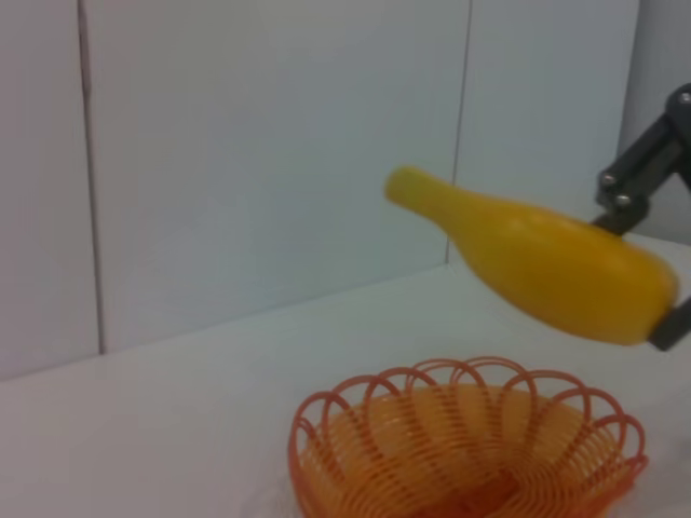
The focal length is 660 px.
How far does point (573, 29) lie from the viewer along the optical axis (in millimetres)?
782

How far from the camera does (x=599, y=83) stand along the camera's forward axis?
85.6 centimetres

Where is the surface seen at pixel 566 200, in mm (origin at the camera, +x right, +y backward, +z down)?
(303, -881, -83)

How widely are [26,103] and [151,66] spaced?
85mm

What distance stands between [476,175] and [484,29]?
151mm

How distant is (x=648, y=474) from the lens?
0.365 metres

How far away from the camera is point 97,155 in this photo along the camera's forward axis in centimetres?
44.0

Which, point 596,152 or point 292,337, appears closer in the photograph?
point 292,337

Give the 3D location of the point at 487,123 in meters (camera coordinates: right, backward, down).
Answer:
(0.162, -0.718, -0.151)

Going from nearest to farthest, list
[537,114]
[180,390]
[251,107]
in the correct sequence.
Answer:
1. [180,390]
2. [251,107]
3. [537,114]

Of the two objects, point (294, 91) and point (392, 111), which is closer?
point (294, 91)

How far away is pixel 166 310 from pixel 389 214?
248 millimetres

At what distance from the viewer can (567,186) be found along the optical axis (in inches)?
34.29

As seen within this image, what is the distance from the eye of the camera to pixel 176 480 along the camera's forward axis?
34.3 centimetres

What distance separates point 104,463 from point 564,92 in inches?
26.66

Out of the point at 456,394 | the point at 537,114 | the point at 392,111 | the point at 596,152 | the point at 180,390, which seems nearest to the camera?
the point at 456,394

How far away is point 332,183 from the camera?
1.925ft

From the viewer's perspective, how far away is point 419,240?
0.695 m

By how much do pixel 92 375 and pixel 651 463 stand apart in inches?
13.94

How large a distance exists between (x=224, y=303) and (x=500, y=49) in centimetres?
40.2

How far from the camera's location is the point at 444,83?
2.140ft

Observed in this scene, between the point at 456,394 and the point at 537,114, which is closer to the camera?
the point at 456,394

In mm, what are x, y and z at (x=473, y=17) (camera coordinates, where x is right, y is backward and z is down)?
(134, -656, -242)
